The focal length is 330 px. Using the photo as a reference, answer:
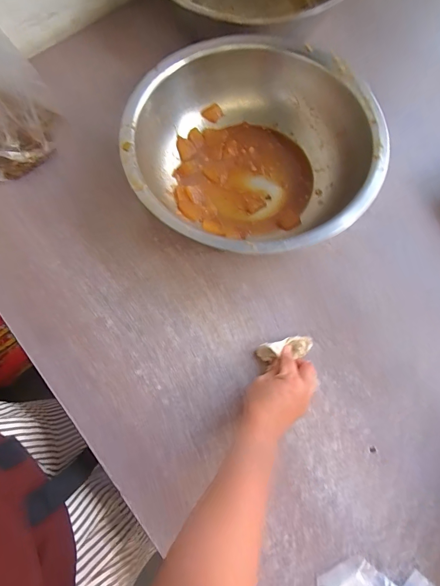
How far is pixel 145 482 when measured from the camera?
0.45m

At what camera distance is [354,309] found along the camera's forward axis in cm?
54.2

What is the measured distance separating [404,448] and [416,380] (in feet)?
0.33

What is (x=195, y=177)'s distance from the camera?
0.60 m

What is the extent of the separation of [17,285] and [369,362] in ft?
1.91

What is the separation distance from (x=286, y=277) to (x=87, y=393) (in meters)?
0.36

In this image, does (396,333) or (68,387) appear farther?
(396,333)

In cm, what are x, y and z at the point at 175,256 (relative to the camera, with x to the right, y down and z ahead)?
(-7.6, -6.2, 55.1)

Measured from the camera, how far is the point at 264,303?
534 millimetres

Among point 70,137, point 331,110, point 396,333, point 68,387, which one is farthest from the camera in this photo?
point 70,137

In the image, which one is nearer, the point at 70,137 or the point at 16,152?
the point at 16,152

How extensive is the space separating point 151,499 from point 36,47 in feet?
2.99

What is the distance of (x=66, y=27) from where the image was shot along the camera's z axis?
69.8 cm

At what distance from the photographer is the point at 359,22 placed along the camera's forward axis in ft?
1.95

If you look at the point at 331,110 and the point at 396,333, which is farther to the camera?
the point at 331,110

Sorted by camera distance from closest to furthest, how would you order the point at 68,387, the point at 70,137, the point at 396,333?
the point at 68,387 < the point at 396,333 < the point at 70,137

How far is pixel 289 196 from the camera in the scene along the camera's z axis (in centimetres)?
59.6

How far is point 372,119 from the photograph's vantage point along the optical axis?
0.52 m

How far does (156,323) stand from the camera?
52.6 centimetres

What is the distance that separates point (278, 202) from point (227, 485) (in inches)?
17.74

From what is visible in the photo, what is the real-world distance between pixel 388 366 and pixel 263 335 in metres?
0.20

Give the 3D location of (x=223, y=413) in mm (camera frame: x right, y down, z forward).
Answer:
(5, 175, 482)

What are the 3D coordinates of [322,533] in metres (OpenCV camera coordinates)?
(0.136, 0.320, 0.443)
